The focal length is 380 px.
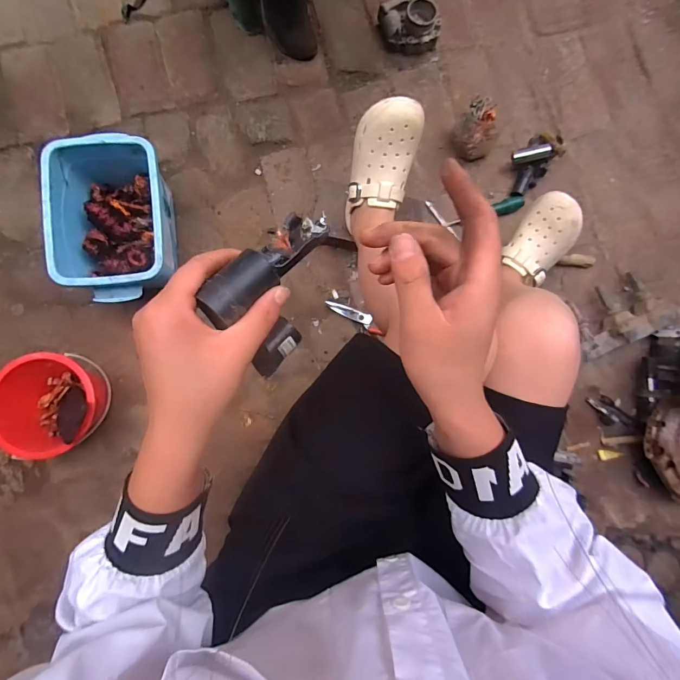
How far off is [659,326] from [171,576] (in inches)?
38.37

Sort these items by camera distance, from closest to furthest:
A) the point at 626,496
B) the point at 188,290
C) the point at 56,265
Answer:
the point at 188,290 < the point at 56,265 < the point at 626,496

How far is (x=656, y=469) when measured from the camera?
0.75 meters

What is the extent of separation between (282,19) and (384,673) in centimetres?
109.0

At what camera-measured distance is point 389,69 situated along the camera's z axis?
34.14 inches

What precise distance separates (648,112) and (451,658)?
1.14 meters

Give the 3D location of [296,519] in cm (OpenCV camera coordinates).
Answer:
(-5.4, 22.5, 47.6)

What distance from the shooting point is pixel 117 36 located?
0.86 metres

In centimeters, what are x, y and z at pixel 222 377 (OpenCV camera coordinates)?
(-7.7, 2.4, 25.0)

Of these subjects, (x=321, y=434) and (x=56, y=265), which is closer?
(x=321, y=434)

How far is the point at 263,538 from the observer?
46.6 cm

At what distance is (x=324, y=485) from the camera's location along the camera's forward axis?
495mm

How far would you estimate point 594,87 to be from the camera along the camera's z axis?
0.88 meters

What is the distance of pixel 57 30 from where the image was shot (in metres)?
0.85

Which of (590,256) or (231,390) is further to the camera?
(590,256)

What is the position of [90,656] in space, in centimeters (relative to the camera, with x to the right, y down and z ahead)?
(-14.1, 17.9, 21.5)

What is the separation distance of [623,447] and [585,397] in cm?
12.9

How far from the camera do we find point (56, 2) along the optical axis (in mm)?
860

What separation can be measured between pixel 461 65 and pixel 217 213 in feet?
2.13

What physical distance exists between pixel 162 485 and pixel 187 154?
0.81 metres

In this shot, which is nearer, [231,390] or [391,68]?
[231,390]

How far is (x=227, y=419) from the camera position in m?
0.80

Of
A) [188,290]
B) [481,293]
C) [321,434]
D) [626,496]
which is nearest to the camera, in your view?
[481,293]
